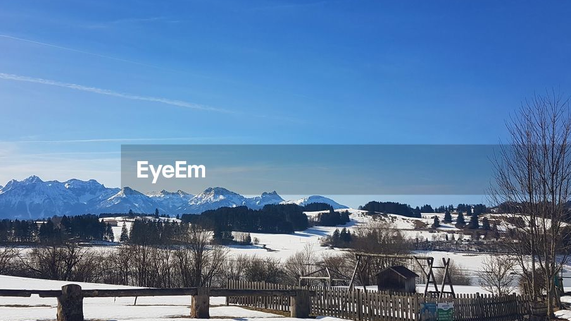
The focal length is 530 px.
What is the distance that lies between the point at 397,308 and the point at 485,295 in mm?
5250

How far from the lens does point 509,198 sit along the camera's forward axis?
89.4ft

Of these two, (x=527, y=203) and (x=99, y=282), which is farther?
(x=99, y=282)

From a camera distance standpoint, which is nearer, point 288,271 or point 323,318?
point 323,318

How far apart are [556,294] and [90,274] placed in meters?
59.1

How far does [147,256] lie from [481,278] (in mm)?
45142

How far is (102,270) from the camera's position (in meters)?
72.9

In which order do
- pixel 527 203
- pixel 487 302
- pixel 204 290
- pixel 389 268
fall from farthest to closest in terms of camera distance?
pixel 389 268, pixel 527 203, pixel 487 302, pixel 204 290

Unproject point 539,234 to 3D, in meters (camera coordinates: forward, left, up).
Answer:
(26.39, -12.08, -3.55)

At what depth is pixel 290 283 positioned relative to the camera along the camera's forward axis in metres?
66.2

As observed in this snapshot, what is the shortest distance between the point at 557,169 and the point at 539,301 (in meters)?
6.56

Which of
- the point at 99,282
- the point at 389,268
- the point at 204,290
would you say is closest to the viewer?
the point at 204,290

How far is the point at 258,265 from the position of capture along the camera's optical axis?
7114 cm

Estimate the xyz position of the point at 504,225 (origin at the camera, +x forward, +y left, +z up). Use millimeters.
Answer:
(31676, -12561, -3810)

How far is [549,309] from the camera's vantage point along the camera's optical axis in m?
24.6

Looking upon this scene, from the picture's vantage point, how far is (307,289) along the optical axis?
2043 cm

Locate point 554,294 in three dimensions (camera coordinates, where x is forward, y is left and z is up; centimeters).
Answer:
(2677, -1301, -656)

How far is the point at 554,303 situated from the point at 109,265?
61934 mm

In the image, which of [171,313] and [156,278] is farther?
[156,278]

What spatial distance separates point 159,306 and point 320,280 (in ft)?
104

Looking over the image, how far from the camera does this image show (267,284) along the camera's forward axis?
2672 centimetres

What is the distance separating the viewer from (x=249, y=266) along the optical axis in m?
72.5

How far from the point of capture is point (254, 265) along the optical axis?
7078 cm
